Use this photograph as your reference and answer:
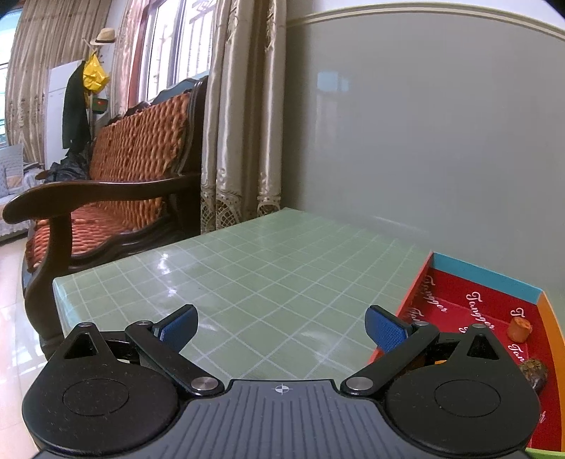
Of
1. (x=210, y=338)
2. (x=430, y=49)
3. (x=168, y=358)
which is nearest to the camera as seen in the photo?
(x=168, y=358)

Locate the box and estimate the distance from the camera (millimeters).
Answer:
(484, 279), 236 millimeters

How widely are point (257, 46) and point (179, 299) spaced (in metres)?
0.609

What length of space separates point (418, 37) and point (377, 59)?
112 mm

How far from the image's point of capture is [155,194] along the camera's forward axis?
0.597 m

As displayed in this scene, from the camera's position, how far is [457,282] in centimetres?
25.8

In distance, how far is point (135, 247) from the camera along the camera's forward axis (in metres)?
0.629

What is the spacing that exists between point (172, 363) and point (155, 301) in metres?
0.205

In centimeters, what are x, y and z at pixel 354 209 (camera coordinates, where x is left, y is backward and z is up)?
(-16.1, -57.4, 7.9)

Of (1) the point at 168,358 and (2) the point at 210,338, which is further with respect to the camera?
(2) the point at 210,338

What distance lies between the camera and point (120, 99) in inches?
51.49

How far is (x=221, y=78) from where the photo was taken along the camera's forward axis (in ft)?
1.755

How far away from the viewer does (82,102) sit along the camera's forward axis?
1.408 meters

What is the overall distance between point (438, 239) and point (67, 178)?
1.973 metres

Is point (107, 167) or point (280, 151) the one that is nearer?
point (280, 151)

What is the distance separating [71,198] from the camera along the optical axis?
0.425 metres

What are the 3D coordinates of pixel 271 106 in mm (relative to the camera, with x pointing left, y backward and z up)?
(27, -560, 326)

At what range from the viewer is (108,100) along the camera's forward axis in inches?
59.31
